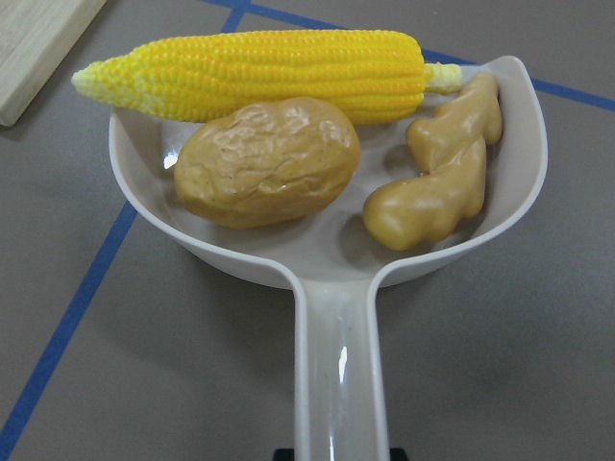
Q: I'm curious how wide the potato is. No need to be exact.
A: 6 centimeters.
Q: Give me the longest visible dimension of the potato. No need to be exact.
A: 9 centimeters.
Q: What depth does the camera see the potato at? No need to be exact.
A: 20 centimeters.
